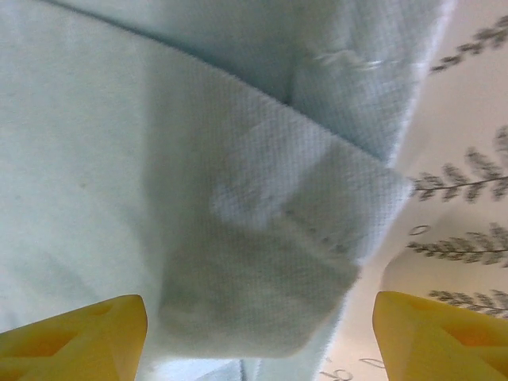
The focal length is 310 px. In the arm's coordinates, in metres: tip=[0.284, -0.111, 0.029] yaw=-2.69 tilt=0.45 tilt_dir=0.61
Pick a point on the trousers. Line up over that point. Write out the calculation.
Trousers: at (270, 262)
Where the gripper would land: (260, 308)
Offset right in the picture ≈ 0.001 m
Offset up in the picture ≈ 0.016 m
Picture right, in the arm's axes = (cos(yaw), sin(yaw)) = (cos(-2.69), sin(-2.69)) = (-0.900, -0.436)
Picture up, in the arm's axes = (-sin(yaw), cos(yaw)) = (0.436, -0.900)
Move = offset right × picture right + offset up × picture up = 0.001 × (-0.900, -0.436) + 0.016 × (0.436, -0.900) = (0.006, -0.015) m
Goal = tip + move = (0.284, -0.111) + (0.006, -0.015) = (0.290, -0.126) m
Distance to move = √(0.006² + (-0.015)²) = 0.016 m
Lined up already (within 0.02 m)? 0.016 < 0.02, so yes
